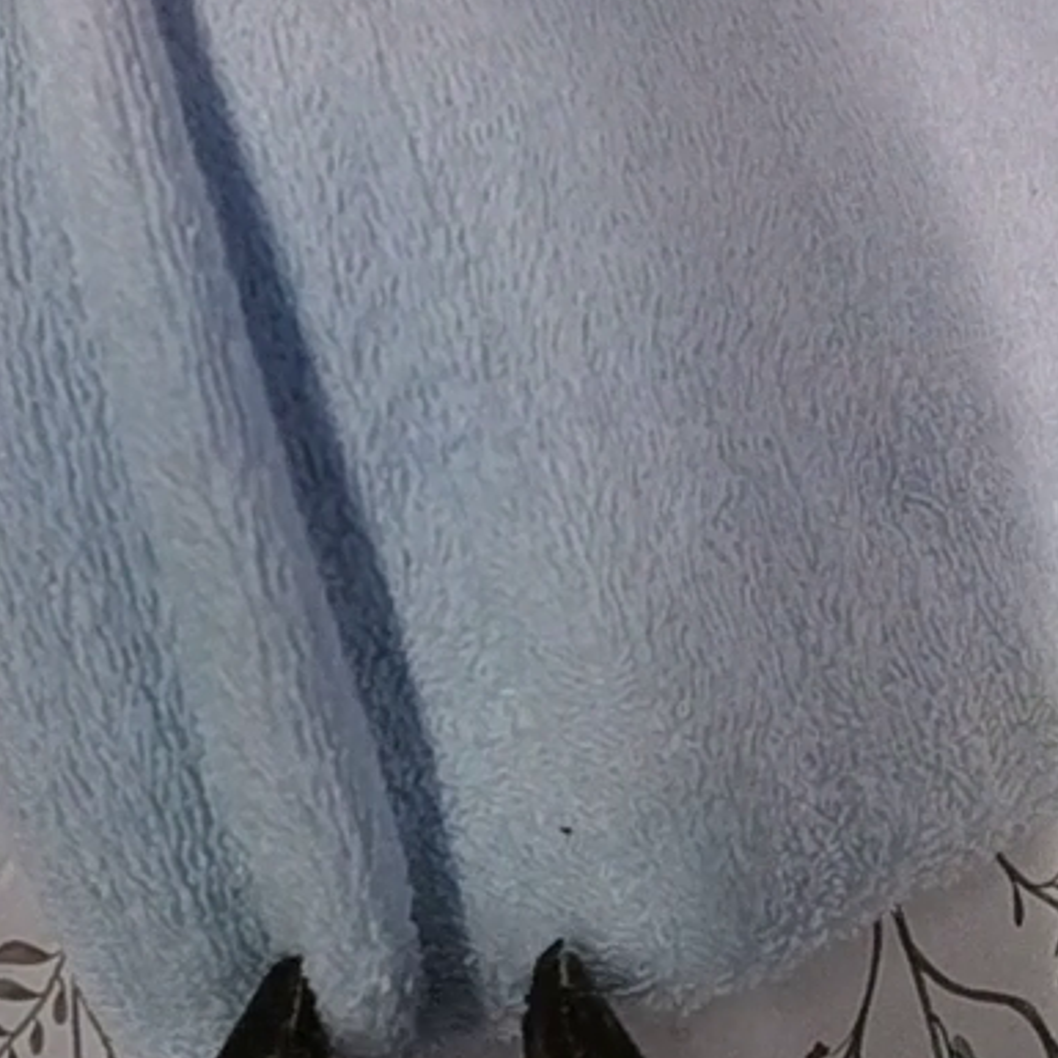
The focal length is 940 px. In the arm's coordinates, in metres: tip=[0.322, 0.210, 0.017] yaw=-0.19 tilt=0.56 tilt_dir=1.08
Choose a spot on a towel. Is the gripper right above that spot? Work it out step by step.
Towel: pixel (589, 386)
Going straight down, the gripper lands at: (426, 995)
Offset right in the picture ≈ 0.020 m
Offset up in the picture ≈ 0.067 m
Picture right, in the arm's axes = (cos(yaw), sin(yaw)) = (cos(-0.19), sin(-0.19)) = (0.982, -0.189)
Picture up, in the arm's axes = (-sin(yaw), cos(yaw)) = (0.189, 0.982)
Move = offset right × picture right + offset up × picture up = 0.020 × (0.982, -0.189) + 0.067 × (0.189, 0.982) = (0.032, 0.062) m
Goal = tip + move = (0.322, 0.210) + (0.032, 0.062) = (0.354, 0.272) m
Length of the move = √(0.032² + 0.062²) = 0.070 m
Lined up (within 0.02 m)? 0.070 ≥ 0.02, so no
